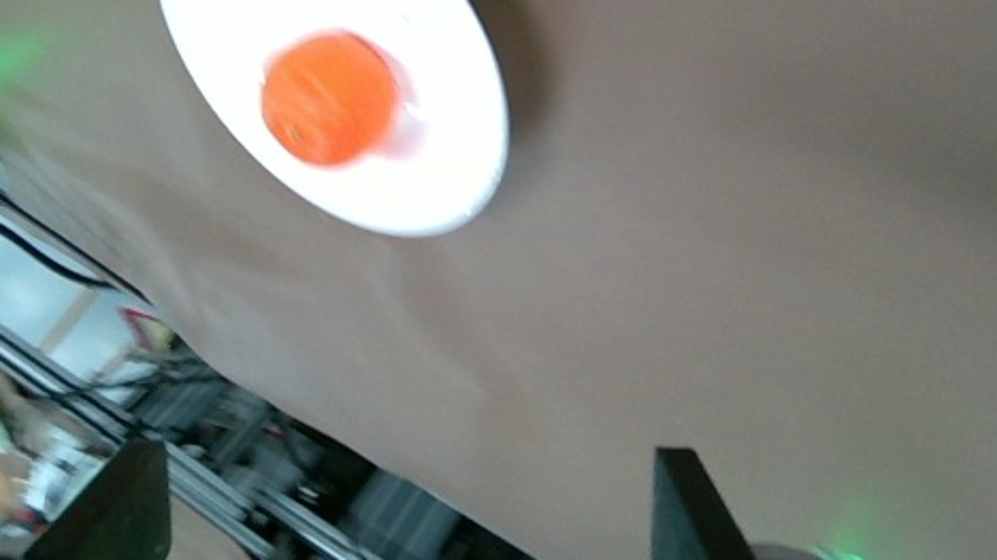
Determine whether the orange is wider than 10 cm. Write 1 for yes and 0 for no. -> 0
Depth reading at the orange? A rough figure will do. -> The range from the camera to the orange is 42 cm.
